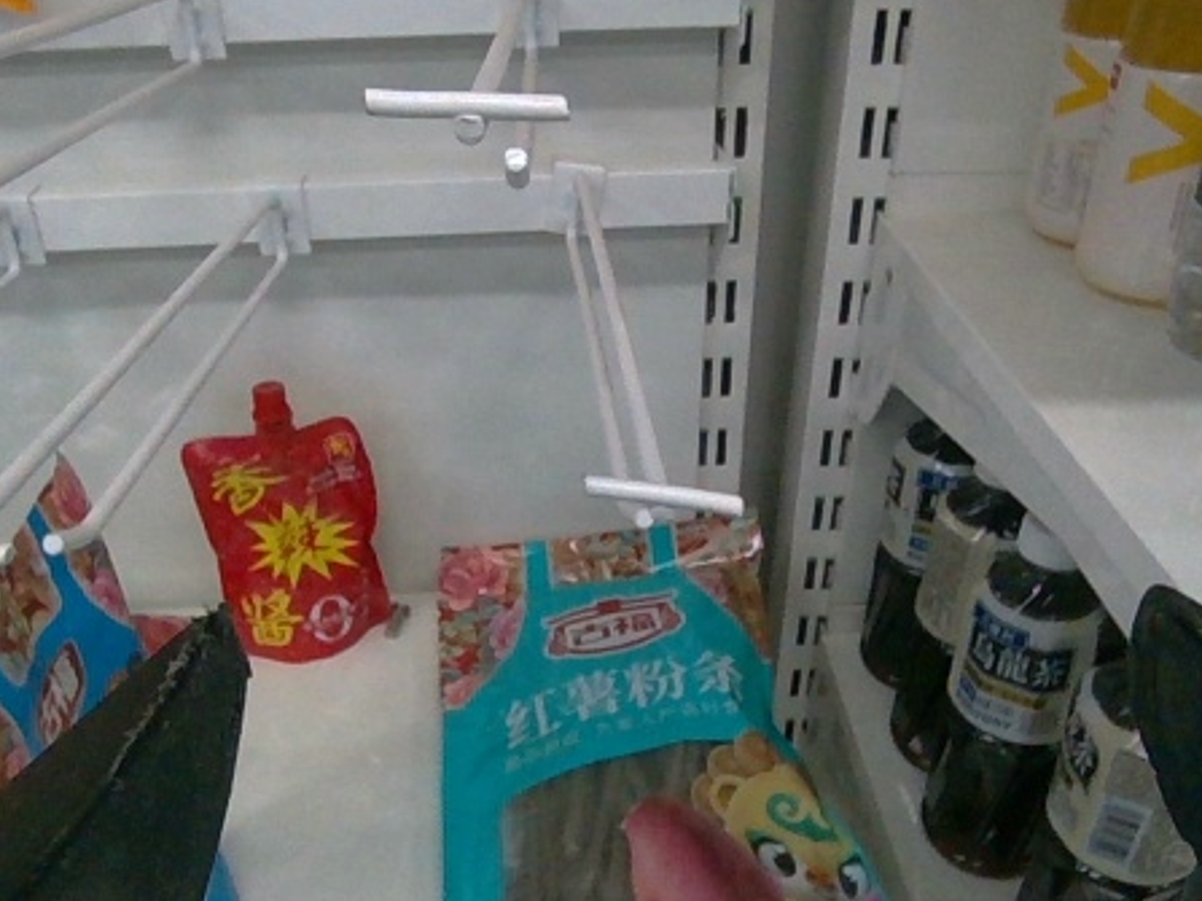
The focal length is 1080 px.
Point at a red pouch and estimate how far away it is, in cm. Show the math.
Position in the image: (286, 504)
Edge pixels: (214, 545), (375, 494)
Size in pixels = √((375 − 214)² + (545 − 494)²) = 169 px
True size ≈ 9.3 cm
Distance from the camera = focal length × true size / size in pixels = 1080 × 9.3 / 169 = 59.4 cm
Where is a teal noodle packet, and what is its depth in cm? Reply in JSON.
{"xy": [652, 875], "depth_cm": 45.0}
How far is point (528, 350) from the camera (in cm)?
61.9
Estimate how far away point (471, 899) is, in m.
0.474
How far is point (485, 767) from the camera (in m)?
0.537
